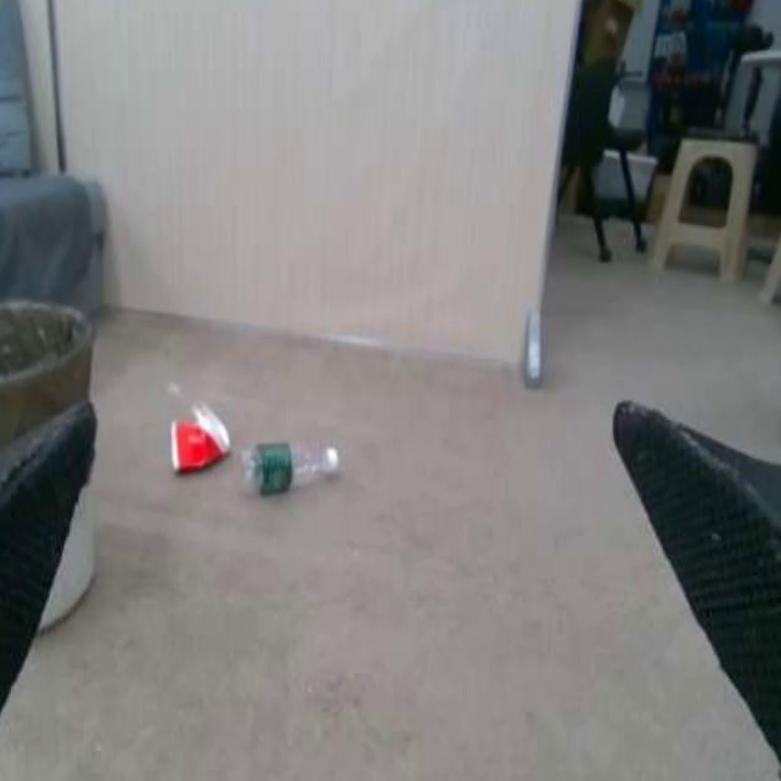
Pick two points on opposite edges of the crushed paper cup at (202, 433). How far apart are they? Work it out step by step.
Actual size ≈ 9.6 cm
Opposite edges: (172, 449), (223, 424)
Size in the image = √((223 - 172)² + (449 - 424)²) = 57 px
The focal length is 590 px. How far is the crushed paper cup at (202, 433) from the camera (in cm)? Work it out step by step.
Distance from the camera = focal length × actual size / size in the image = 590 × 9.6 / 57 = 99.4 cm
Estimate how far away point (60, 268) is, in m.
1.453
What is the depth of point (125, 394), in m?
1.249
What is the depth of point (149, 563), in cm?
80.4
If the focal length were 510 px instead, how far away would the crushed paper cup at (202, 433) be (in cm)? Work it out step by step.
Distance from the camera = focal length × actual size / size in the image = 510 × 9.6 / 57 = 85.9 cm
